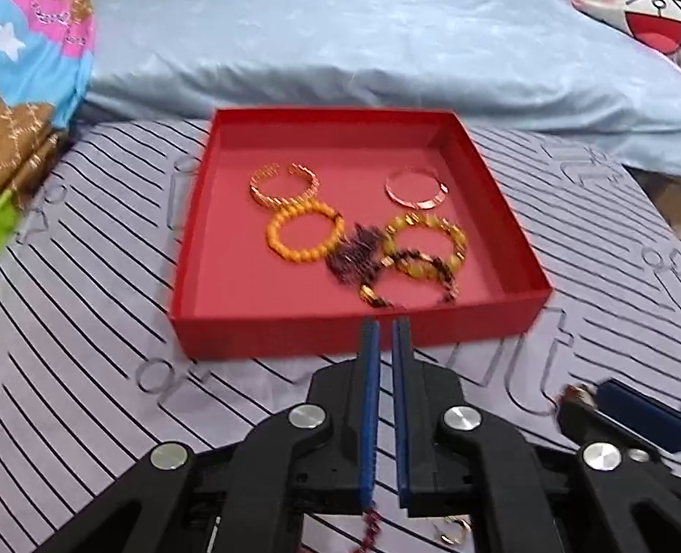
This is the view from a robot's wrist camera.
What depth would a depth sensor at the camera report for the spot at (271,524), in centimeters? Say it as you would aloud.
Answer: six centimetres
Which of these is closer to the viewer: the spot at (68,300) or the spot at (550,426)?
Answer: the spot at (550,426)
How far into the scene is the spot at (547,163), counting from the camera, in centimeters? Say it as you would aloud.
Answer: forty-six centimetres
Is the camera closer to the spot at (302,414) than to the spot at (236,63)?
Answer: yes
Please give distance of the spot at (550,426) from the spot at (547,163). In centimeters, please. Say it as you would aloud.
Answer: thirty-two centimetres
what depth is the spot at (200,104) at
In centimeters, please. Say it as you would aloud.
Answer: fifty-one centimetres
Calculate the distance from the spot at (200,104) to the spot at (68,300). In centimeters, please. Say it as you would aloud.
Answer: thirty-one centimetres
